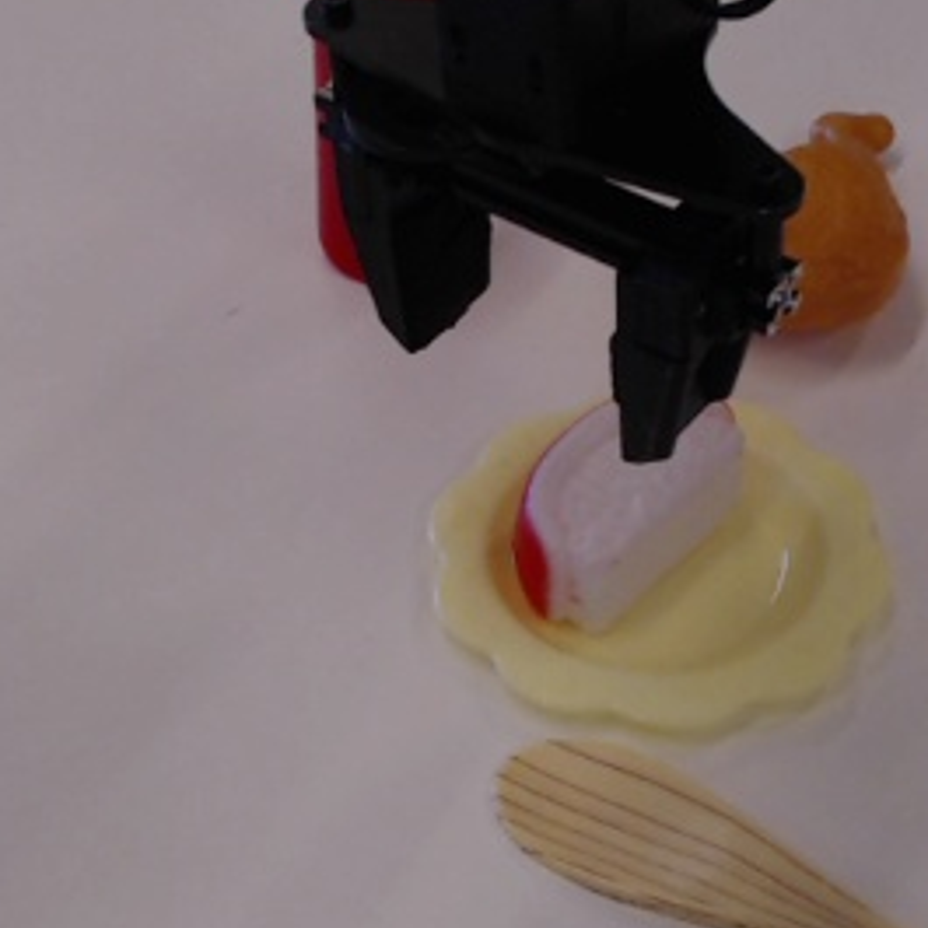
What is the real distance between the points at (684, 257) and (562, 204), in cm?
2.8
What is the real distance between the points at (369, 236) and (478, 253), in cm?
3.4
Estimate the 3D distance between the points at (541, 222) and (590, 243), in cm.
1.1
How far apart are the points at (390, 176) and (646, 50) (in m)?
0.054
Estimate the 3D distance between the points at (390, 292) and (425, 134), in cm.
3.4
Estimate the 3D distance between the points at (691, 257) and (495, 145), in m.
0.038
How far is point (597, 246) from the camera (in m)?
0.374
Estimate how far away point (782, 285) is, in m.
0.359
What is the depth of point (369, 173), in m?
0.385
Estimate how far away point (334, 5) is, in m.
0.384
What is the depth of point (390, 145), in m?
0.386
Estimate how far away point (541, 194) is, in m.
0.375
